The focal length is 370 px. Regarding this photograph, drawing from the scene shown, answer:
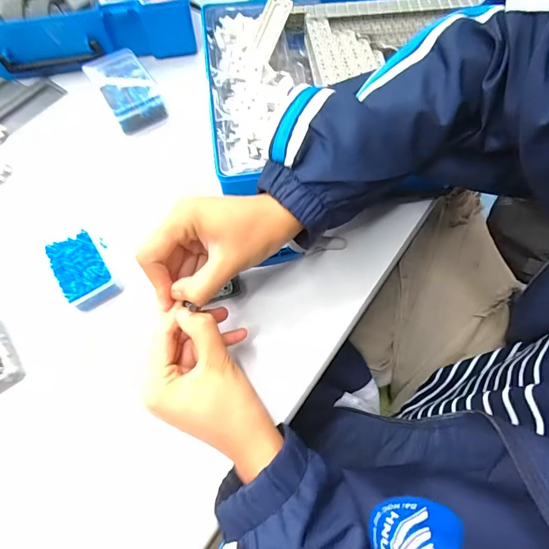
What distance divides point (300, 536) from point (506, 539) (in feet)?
0.41

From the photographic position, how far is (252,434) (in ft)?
0.85

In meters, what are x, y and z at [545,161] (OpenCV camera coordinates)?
(0.196, -0.082, 0.270)

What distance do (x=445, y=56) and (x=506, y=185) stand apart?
13.1 cm

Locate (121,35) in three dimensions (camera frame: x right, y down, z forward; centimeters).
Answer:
(-18.9, -29.5, 45.9)

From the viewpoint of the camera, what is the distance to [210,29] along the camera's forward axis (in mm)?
426

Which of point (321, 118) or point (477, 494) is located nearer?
point (477, 494)

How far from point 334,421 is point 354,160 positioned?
260 mm

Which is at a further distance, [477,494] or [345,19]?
[345,19]

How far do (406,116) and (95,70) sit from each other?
38.1 centimetres

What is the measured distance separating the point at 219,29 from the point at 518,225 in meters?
0.54

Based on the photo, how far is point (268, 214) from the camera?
0.924ft

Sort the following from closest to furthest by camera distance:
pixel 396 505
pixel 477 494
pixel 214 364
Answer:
pixel 477 494 < pixel 396 505 < pixel 214 364

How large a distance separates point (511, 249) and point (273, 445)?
20.88 inches

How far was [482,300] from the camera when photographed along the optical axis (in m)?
0.48

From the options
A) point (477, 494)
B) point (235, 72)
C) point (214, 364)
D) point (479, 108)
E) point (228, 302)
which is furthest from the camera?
point (235, 72)

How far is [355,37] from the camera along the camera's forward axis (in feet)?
1.38

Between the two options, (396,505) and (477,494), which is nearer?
(477,494)

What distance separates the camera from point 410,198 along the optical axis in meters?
0.40

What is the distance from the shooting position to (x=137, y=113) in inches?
16.86

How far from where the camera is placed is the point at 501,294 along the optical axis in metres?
0.49

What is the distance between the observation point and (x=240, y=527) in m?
0.25

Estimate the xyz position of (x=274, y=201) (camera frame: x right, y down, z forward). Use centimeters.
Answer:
(0.0, -5.6, 28.7)
